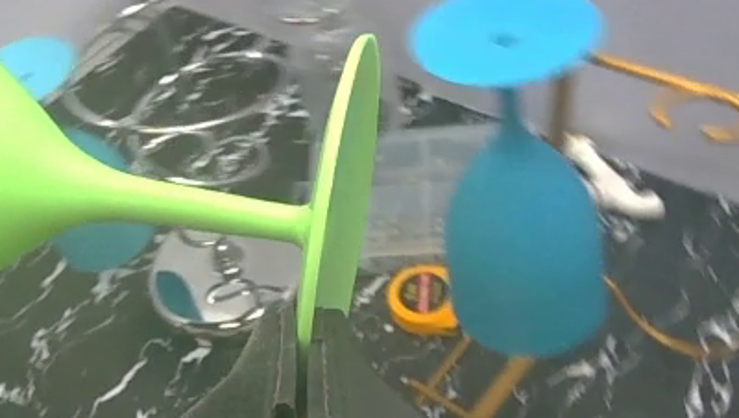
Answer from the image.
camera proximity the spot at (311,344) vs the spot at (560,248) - the spot at (311,344)
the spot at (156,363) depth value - 25.5in
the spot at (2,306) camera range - 27.7in
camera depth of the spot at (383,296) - 26.1in
